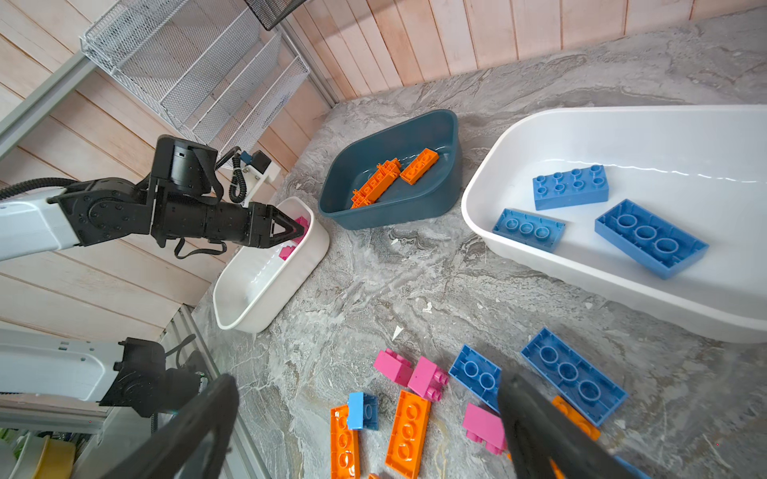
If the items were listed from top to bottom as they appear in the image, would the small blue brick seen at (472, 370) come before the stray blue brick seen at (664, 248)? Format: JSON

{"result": "no"}

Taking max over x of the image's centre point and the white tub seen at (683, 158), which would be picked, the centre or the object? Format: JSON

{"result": "the object"}

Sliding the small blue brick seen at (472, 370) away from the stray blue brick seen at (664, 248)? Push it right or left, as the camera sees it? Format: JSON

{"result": "left"}

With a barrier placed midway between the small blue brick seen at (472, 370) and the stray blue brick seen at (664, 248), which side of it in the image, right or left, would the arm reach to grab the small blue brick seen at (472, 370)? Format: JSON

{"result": "left"}

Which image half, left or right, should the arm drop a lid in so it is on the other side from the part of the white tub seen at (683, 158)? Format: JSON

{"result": "left"}

